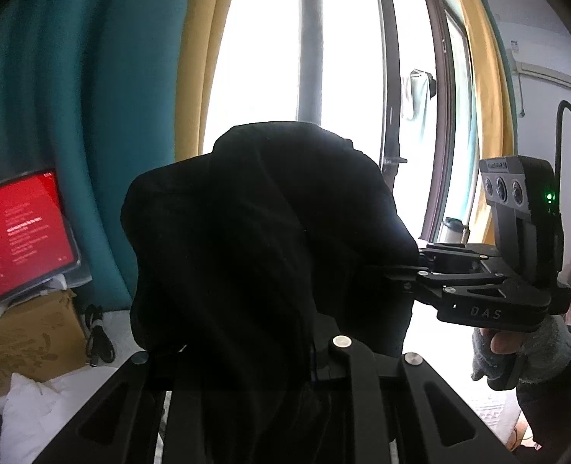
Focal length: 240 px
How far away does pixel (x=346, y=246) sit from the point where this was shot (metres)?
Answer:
0.134 metres
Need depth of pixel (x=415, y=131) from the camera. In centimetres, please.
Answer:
151.0 centimetres
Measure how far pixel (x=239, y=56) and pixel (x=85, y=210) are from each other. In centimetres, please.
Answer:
42.1 centimetres
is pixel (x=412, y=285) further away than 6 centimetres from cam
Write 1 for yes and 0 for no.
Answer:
1
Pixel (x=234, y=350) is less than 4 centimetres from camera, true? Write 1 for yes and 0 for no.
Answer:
0
